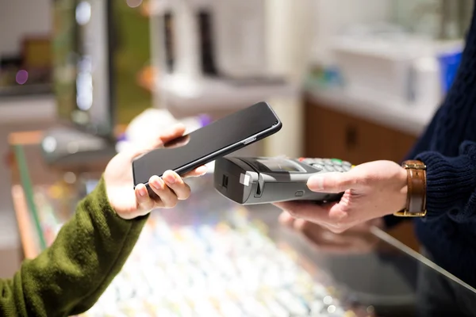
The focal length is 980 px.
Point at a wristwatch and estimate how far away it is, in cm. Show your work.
Pixel: (415, 189)
Edge pixels: (413, 216), (416, 160)
Apparent span = sqrt((416 - 413)^2 + (216 - 160)^2) = 56 px
Real span: about 5.6 cm
Depth = focal length * real span / apparent span = 980 * 5.6 / 56 = 98.0 cm
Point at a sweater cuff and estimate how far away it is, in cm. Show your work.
Pixel: (105, 206)
Edge pixels: (90, 193), (142, 222)
Apparent span = sqrt((142 - 90)^2 + (222 - 193)^2) = 60 px
Real span: about 6.2 cm
Depth = focal length * real span / apparent span = 980 * 6.2 / 60 = 101.3 cm
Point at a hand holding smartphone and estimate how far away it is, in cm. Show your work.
Pixel: (209, 143)
Edge pixels: (134, 173), (275, 115)
Apparent span = sqrt((275 - 134)^2 + (173 - 115)^2) = 152 px
Real span: about 15.3 cm
Depth = focal length * real span / apparent span = 980 * 15.3 / 152 = 98.6 cm
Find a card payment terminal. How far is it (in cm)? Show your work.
Pixel: (272, 179)
Edge pixels: (213, 181), (351, 166)
Apparent span = sqrt((351 - 213)^2 + (181 - 166)^2) = 139 px
Real span: about 13.8 cm
Depth = focal length * real span / apparent span = 980 * 13.8 / 139 = 97.3 cm
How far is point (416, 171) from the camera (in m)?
0.982
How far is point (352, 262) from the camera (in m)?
1.226
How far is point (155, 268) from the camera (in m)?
1.227
